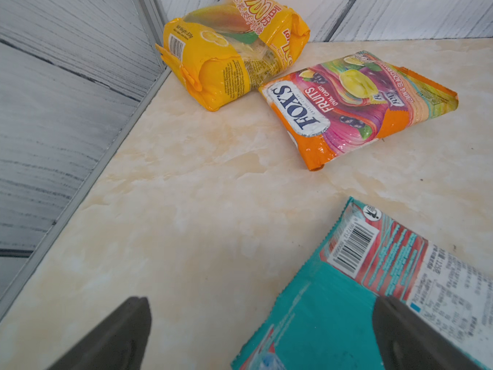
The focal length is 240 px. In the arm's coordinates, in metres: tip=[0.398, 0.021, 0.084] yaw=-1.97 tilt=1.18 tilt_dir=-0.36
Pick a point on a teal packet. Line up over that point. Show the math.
Teal packet: at (342, 311)
Where the gripper would land: (265, 333)
Error right in the image ≈ 0.044 m
Error up in the image ≈ 0.008 m
Image right, in the arm's axes = (cos(yaw), sin(yaw)) = (cos(-1.97), sin(-1.97)) = (-0.389, -0.921)
Image up, in the arm's axes = (-sin(yaw), cos(yaw)) = (0.921, -0.389)
Move = error right * image right + error up * image up = 0.044 * (-0.389, -0.921) + 0.008 * (0.921, -0.389) = (-0.010, -0.044) m
Goal = tip + move = (0.398, 0.021) + (-0.010, -0.044) = (0.388, -0.023) m
Length of the move = sqrt((-0.010)^2 + (-0.044)^2) = 0.045 m
Already lined up (within 0.02 m)? 0.045 >= 0.02, so no
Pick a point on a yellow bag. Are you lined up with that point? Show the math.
Yellow bag: at (229, 55)
Where the gripper would land: (265, 333)
Error right in the image ≈ -0.028 m
Error up in the image ≈ 0.233 m
Image right, in the arm's axes = (cos(yaw), sin(yaw)) = (cos(-1.97), sin(-1.97)) = (-0.389, -0.921)
Image up, in the arm's axes = (-sin(yaw), cos(yaw)) = (0.921, -0.389)
Move = error right * image right + error up * image up = -0.028 * (-0.389, -0.921) + 0.233 * (0.921, -0.389) = (0.225, -0.065) m
Goal = tip + move = (0.398, 0.021) + (0.225, -0.065) = (0.623, -0.044) m
Length of the move = sqrt(0.225^2 + (-0.065)^2) = 0.234 m
Lined up (within 0.02 m)? 0.234 >= 0.02, so no
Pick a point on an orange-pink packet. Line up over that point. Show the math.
Orange-pink packet: at (352, 104)
Where the gripper would land: (265, 333)
Error right in the image ≈ 0.092 m
Error up in the image ≈ 0.170 m
Image right, in the arm's axes = (cos(yaw), sin(yaw)) = (cos(-1.97), sin(-1.97)) = (-0.389, -0.921)
Image up, in the arm's axes = (-sin(yaw), cos(yaw)) = (0.921, -0.389)
Move = error right * image right + error up * image up = 0.092 * (-0.389, -0.921) + 0.170 * (0.921, -0.389) = (0.121, -0.151) m
Goal = tip + move = (0.398, 0.021) + (0.121, -0.151) = (0.519, -0.130) m
Length of the move = sqrt(0.121^2 + (-0.151)^2) = 0.193 m
Already lined up (within 0.02 m)? 0.193 >= 0.02, so no
